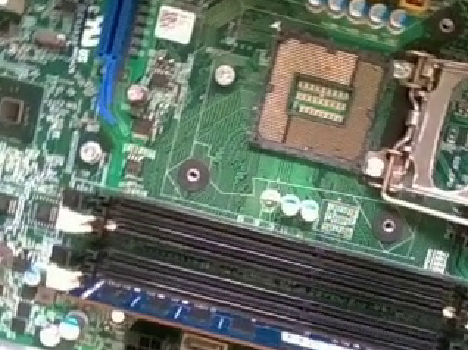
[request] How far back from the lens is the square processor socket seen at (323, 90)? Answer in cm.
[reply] 21 cm.
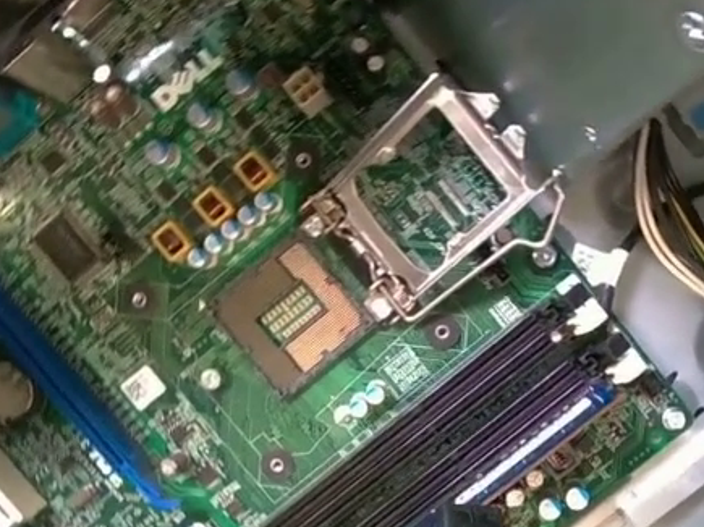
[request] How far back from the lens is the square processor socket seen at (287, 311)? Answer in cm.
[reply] 22 cm.
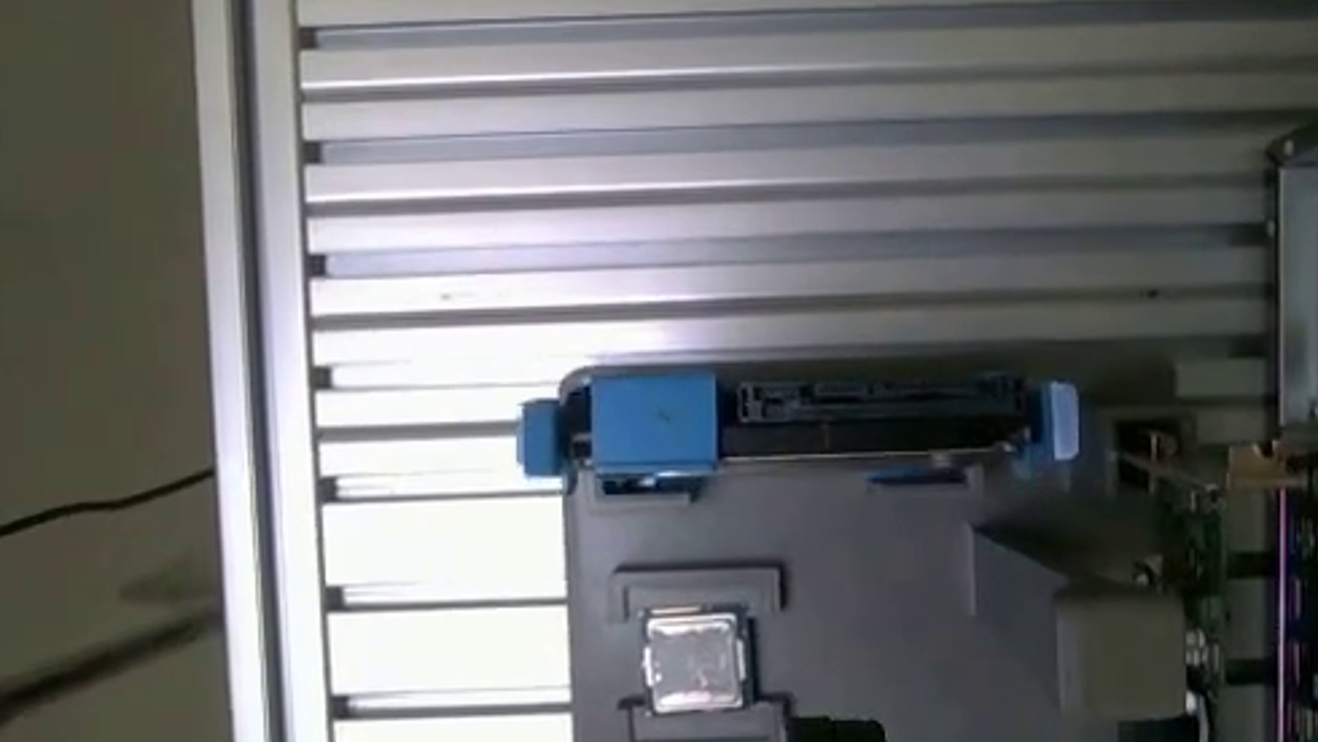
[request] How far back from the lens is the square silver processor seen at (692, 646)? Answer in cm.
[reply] 36 cm.
